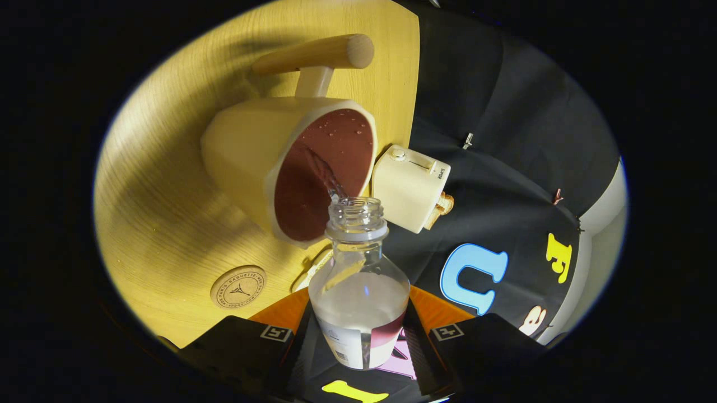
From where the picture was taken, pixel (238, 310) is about 18 centimeters away.
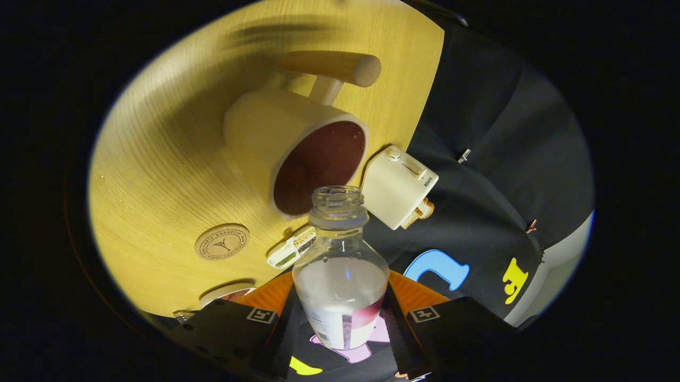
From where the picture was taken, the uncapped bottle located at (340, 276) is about 9 centimeters away.
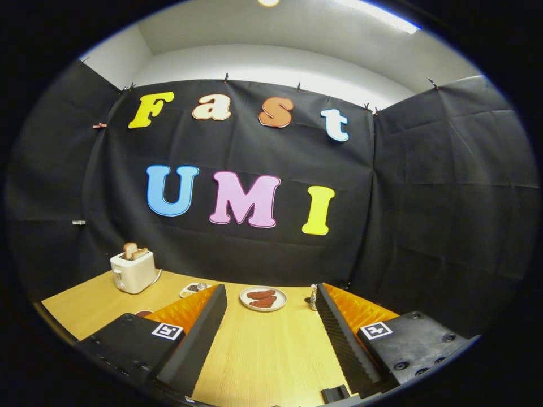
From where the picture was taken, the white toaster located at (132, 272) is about 50 centimeters away.
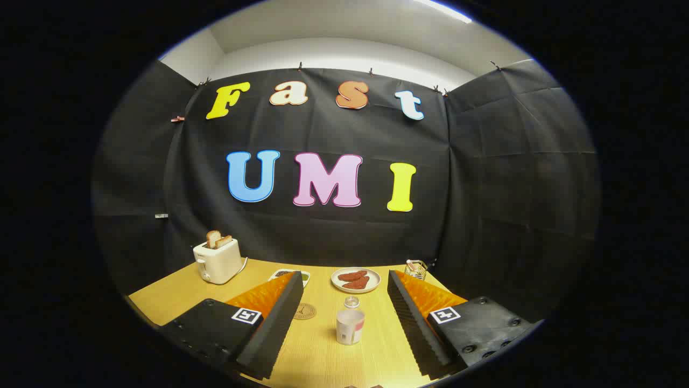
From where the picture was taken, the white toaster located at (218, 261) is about 46 centimeters away.
